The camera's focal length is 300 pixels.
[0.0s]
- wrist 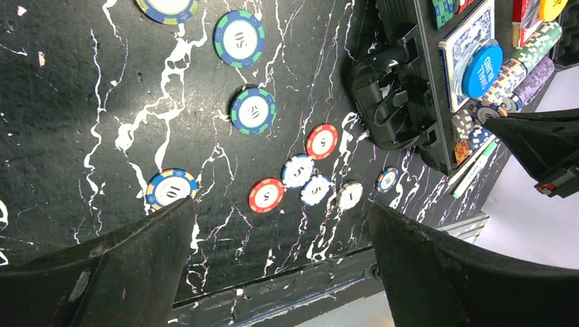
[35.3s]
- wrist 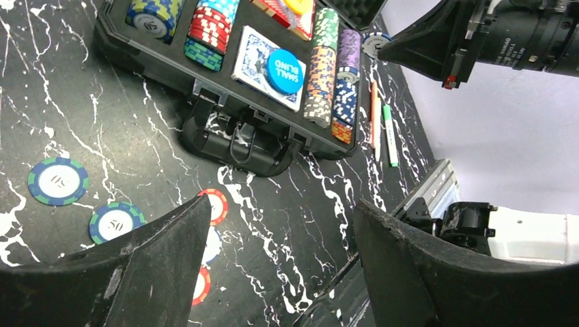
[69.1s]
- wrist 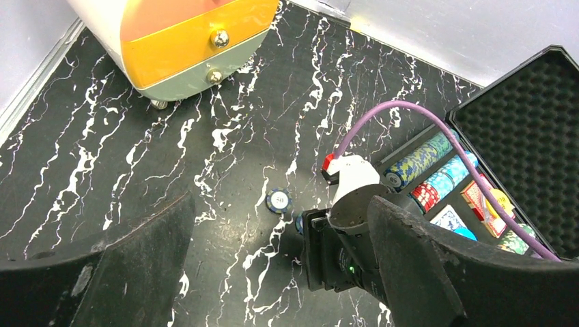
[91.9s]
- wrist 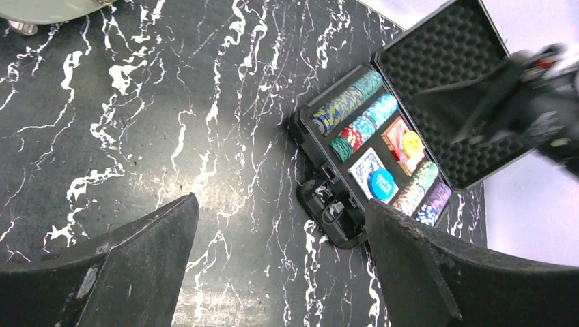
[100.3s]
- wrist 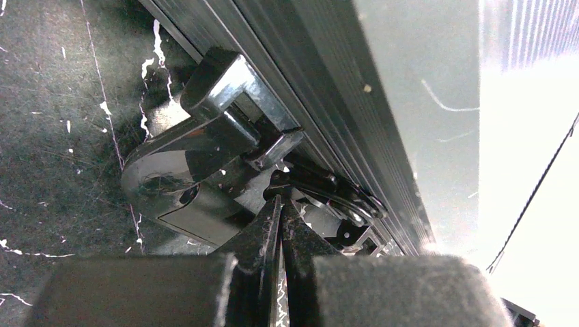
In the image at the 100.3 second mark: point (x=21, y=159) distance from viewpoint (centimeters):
9
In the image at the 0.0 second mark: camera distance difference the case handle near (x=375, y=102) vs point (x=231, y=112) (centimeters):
6
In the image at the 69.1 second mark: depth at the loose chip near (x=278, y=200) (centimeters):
45
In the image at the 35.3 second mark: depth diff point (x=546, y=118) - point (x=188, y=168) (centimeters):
27
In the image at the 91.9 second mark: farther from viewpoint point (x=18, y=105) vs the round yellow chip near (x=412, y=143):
round yellow chip near (x=412, y=143)
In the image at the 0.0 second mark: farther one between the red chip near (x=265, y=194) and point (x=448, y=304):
red chip near (x=265, y=194)
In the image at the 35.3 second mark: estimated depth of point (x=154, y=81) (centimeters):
31
